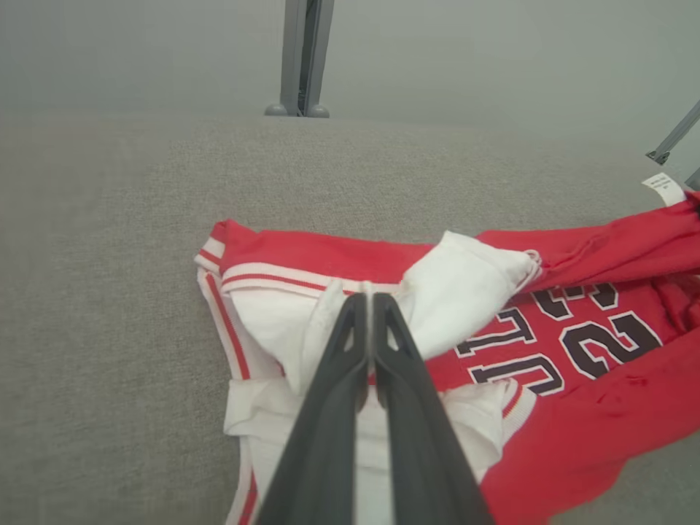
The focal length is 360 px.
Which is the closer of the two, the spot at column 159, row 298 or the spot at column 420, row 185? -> spot at column 159, row 298
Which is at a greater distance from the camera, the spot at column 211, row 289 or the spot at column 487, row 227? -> spot at column 487, row 227
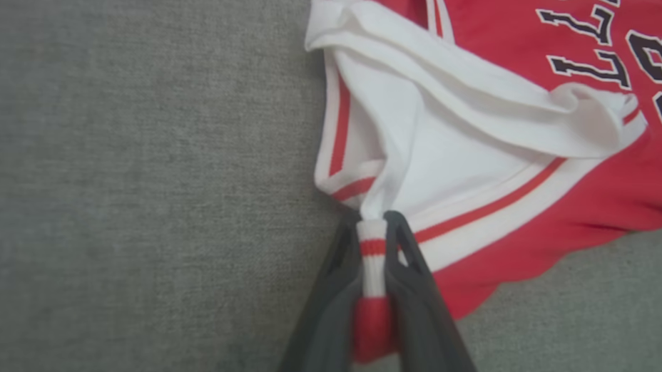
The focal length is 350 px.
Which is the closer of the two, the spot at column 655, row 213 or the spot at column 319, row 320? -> spot at column 319, row 320
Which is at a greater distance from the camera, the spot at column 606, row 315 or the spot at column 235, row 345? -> spot at column 606, row 315
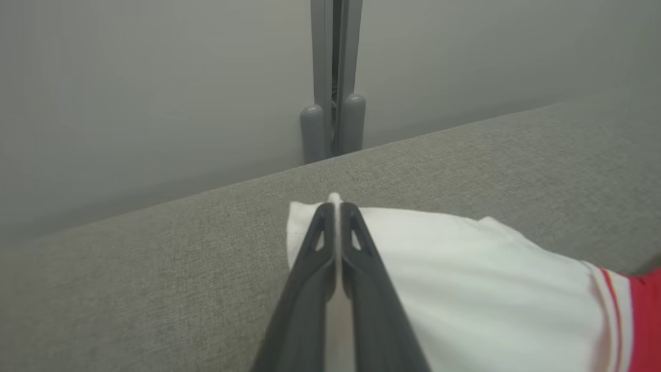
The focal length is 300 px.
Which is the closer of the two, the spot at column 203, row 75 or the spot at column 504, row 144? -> spot at column 504, row 144
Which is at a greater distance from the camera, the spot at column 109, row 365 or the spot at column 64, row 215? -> spot at column 64, row 215
